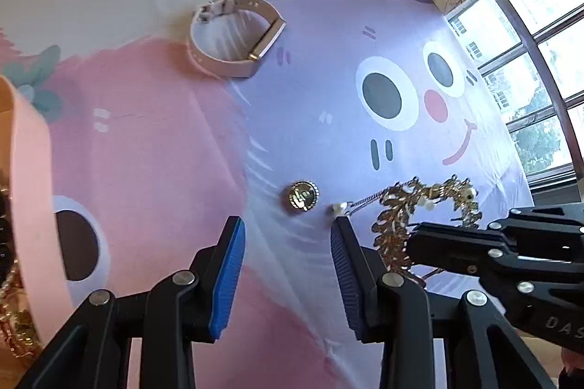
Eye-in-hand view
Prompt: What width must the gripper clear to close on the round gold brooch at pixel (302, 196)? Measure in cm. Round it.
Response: 2 cm

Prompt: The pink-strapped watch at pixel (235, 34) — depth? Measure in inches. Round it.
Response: 7 in

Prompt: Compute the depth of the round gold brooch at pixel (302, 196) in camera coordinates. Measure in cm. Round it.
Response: 18 cm

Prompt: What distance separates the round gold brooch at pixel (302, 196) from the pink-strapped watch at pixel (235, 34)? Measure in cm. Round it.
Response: 12 cm

